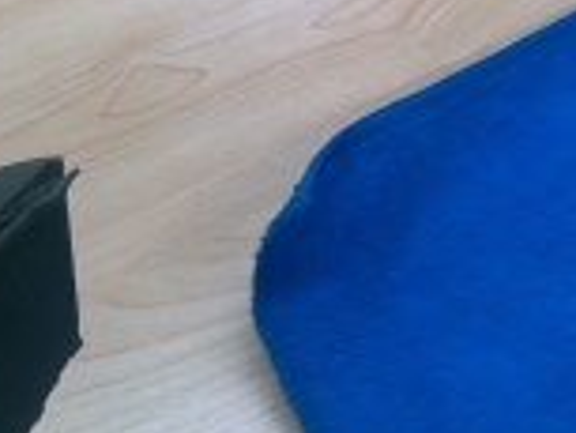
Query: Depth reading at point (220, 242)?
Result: In camera coordinates, point (220, 242) has a depth of 21.2cm.
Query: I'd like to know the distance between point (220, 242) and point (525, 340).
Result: Measured in 3D, the distance from point (220, 242) to point (525, 340) is 8.0cm.
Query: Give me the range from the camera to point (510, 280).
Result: Along the camera's viewing axis, point (510, 280) is 20.7cm out.
